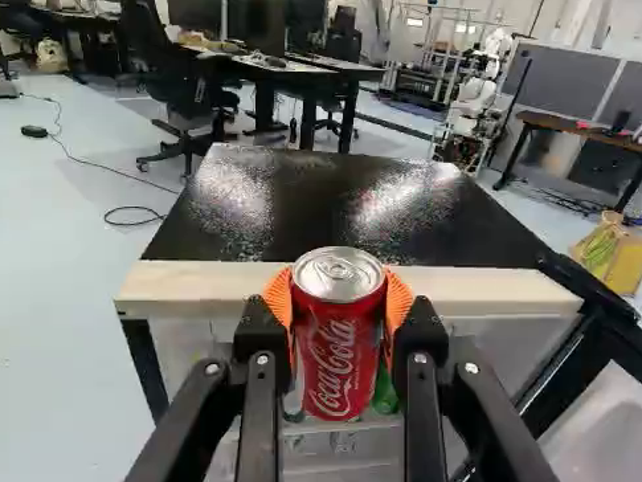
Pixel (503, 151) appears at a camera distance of 2943 mm.
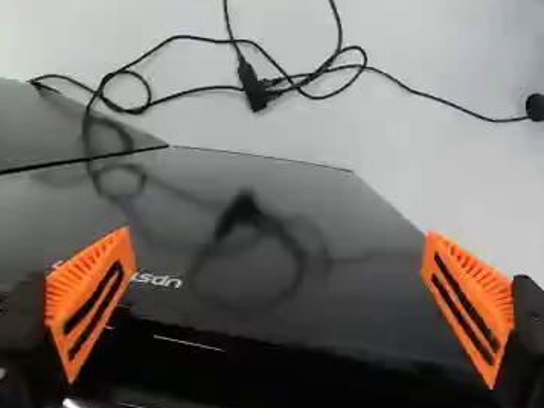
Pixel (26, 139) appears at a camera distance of 527 mm.
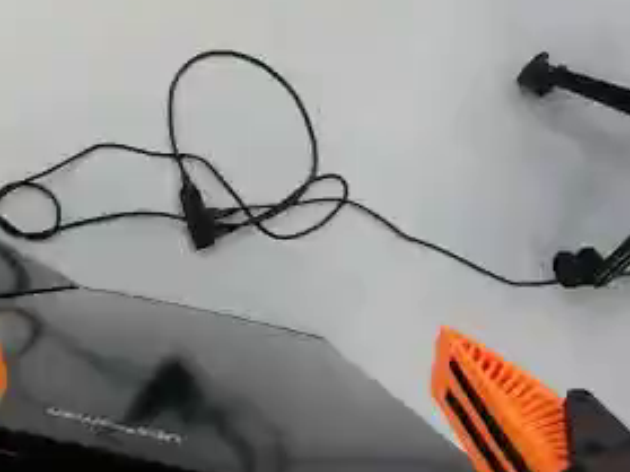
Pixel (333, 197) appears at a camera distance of 1066 mm.
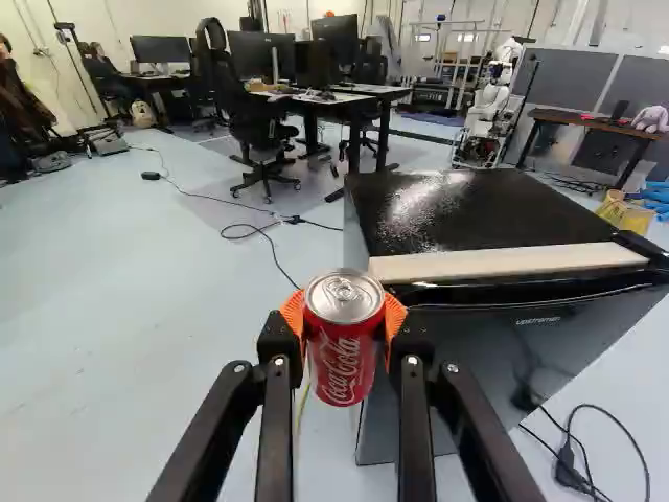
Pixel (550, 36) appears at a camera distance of 4762 mm.
